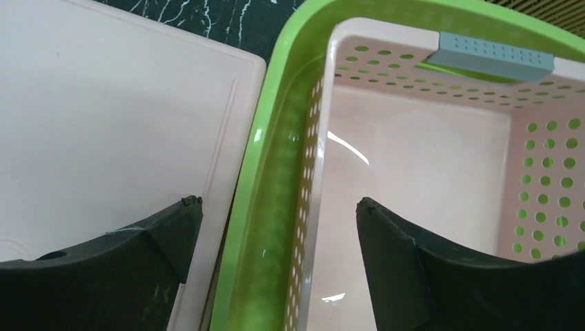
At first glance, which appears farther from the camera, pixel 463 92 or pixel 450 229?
pixel 450 229

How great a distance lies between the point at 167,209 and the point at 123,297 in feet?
0.155

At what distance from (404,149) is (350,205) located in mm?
67

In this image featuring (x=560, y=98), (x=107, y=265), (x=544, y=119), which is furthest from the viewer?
(x=544, y=119)

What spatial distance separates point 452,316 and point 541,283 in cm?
2.4

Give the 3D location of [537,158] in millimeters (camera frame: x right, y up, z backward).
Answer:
(209, 8, -254)

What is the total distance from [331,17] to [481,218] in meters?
0.225

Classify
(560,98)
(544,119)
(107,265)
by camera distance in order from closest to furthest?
(107,265)
(560,98)
(544,119)

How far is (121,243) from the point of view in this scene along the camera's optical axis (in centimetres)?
8.4

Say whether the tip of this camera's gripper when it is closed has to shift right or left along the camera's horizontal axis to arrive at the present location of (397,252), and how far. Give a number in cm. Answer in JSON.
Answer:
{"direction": "right", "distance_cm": 4.0}

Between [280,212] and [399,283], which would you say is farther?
[280,212]

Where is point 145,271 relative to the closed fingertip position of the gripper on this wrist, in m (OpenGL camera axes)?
(-0.037, -0.014, 0.059)

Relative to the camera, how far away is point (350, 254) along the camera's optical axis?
251mm

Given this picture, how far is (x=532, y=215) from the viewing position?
0.829 feet

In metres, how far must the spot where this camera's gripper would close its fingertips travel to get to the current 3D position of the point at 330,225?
0.111

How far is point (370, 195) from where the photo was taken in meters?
0.254

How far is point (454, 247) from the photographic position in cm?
8.5

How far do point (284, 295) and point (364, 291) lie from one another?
0.226 ft

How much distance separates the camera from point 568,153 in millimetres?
232

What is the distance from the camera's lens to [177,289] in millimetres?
117

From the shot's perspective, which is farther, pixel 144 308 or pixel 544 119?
pixel 544 119

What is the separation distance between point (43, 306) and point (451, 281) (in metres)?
0.080

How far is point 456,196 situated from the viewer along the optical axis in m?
0.267

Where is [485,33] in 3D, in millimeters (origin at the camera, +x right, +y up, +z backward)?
(123, 86, -189)

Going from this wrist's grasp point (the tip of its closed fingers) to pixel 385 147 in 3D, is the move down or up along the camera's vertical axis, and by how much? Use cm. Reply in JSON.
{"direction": "up", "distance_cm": 3.6}

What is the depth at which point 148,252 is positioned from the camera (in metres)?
0.093

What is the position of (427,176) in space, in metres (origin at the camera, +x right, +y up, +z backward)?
(0.118, -0.007, -0.262)
